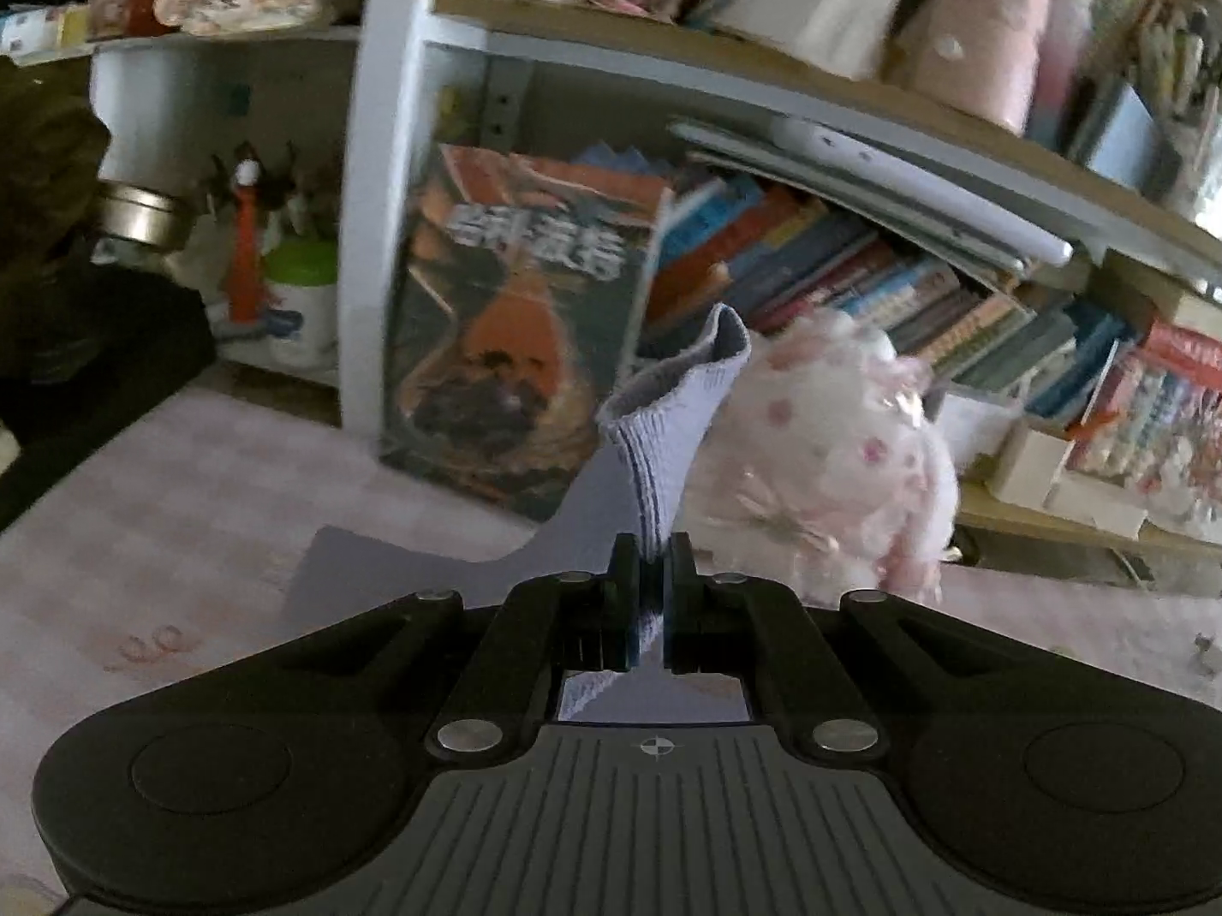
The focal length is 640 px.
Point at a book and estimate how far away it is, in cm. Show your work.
Location: (517, 315)
Edge pixels: (476, 494), (554, 160)
Size in pixels = √((554 − 476)² + (494 − 160)²) = 343 px
Real size ≈ 22.4 cm
Distance = focal length × real size / size in pixels = 640 × 22.4 / 343 = 41.8 cm
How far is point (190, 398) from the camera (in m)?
0.436
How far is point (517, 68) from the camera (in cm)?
59.5
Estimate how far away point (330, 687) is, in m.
0.063
